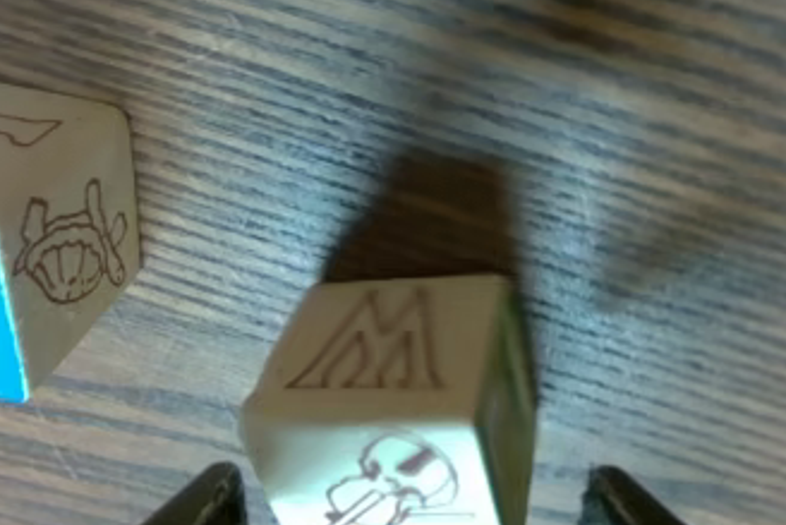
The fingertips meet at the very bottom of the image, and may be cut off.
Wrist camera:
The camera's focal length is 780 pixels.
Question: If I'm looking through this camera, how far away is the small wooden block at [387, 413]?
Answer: Roughly 89 millimetres.

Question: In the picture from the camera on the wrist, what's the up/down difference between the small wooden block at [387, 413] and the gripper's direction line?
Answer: Offset is 14 millimetres up.

